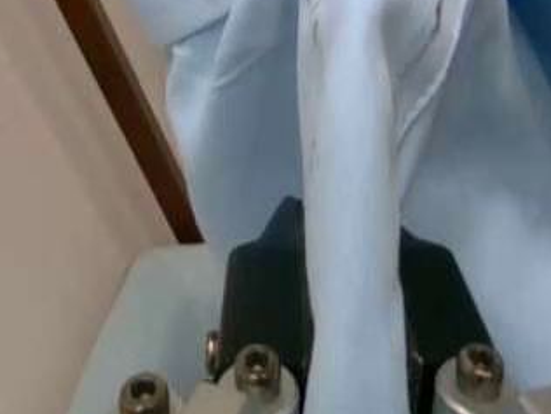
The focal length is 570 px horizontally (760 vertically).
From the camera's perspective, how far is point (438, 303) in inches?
4.30

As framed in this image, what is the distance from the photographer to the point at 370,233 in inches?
3.98

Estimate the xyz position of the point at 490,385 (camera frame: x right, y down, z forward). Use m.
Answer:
(0.036, 0.022, 0.092)

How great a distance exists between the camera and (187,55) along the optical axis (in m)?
0.162

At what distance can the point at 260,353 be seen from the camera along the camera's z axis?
0.095 meters

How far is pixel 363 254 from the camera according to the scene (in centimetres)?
10.0

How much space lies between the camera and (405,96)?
0.413ft

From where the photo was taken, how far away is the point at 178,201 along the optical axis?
0.791 m

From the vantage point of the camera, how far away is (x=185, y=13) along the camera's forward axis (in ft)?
0.522

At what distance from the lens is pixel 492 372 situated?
9.3 centimetres
